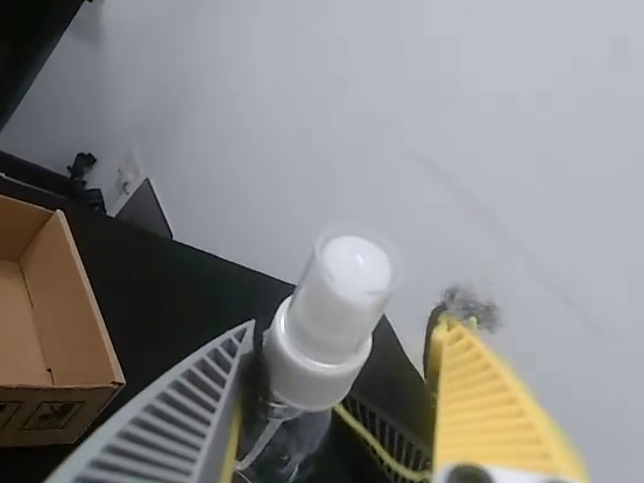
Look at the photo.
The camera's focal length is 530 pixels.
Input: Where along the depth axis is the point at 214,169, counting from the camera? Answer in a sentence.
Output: Its depth is about 1213 mm.
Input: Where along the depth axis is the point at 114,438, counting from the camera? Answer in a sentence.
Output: Its depth is about 84 mm.
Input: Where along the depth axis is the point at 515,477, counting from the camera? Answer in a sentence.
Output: Its depth is about 77 mm.
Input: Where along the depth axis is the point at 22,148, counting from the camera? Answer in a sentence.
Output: Its depth is about 1377 mm.
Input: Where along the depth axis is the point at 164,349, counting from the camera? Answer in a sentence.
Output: Its depth is about 436 mm.
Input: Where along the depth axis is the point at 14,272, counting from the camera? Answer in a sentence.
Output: Its depth is about 384 mm.
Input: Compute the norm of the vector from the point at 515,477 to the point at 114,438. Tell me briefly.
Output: About 61 mm.
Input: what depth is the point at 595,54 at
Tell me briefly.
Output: Estimated at 823 mm.
